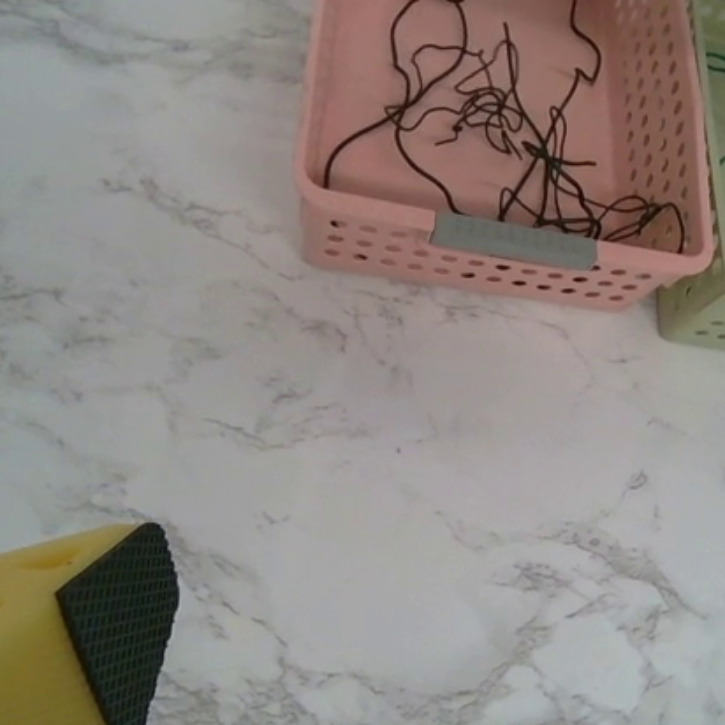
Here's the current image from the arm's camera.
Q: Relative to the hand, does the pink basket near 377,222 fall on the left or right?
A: left
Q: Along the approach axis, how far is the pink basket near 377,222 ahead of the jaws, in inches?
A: 9.0 inches
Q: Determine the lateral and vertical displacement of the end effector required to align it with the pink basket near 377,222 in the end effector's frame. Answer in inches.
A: 1.5 inches to the left, 1.0 inches down
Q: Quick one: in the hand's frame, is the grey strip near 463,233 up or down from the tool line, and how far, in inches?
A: 1.2 inches down
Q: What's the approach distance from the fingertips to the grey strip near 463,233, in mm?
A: 230 millimeters
